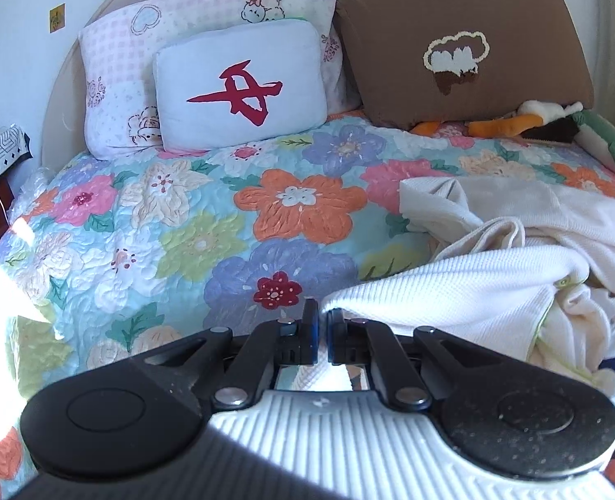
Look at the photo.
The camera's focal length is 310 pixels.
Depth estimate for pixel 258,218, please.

38.6 centimeters

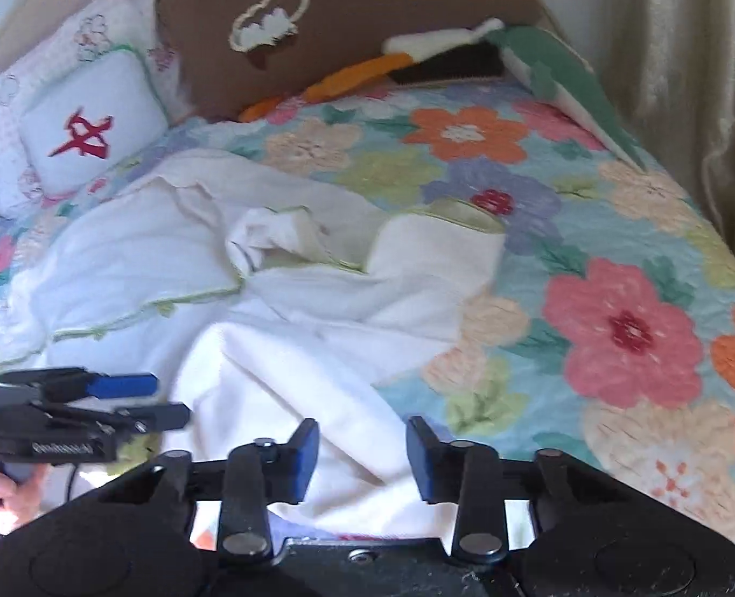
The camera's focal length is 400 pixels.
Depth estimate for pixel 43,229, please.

59.0 centimeters

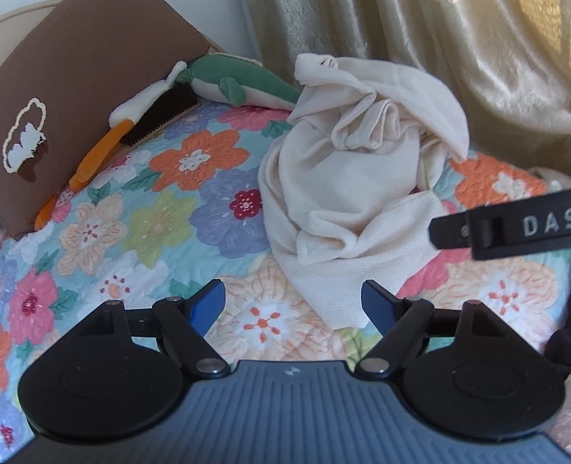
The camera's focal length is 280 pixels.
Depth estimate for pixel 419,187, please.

31.6 centimeters

